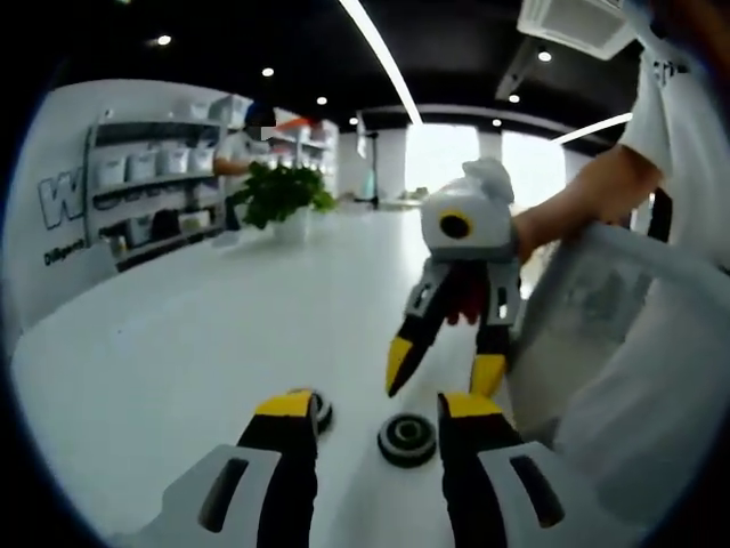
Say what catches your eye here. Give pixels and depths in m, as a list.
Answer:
- potted plant (275, 194): 0.699 m

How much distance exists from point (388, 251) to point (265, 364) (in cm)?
52.2

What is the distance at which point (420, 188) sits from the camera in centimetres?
394.0

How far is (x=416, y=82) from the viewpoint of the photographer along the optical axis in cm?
320.0

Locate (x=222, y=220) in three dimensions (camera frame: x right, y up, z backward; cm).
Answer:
(-163.9, 65.6, -223.8)

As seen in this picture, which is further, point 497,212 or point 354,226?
point 354,226

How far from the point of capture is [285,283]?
472mm

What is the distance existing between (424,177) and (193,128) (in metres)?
4.33

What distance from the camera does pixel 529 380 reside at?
0.704 ft

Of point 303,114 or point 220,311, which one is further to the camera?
point 303,114

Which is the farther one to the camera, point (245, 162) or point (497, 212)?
point (245, 162)

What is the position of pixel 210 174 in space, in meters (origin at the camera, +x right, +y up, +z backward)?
(-1.528, 1.003, -1.750)

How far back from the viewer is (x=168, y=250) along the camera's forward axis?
179.7cm

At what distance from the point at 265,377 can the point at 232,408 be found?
0.05 m

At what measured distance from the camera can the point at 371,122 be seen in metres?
4.68

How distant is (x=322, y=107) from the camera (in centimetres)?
383.9

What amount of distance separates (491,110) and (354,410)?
197.10 inches

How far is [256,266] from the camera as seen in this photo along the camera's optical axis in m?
0.58
